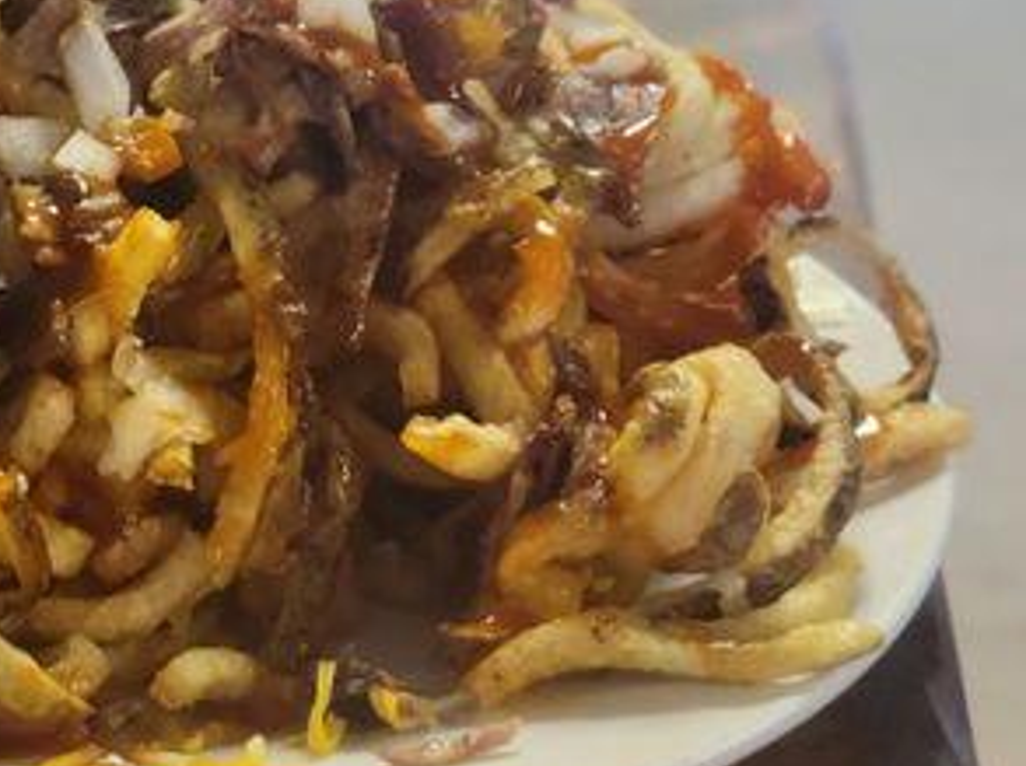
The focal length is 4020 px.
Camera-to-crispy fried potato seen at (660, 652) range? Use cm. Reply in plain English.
It's 58.9 centimetres away.
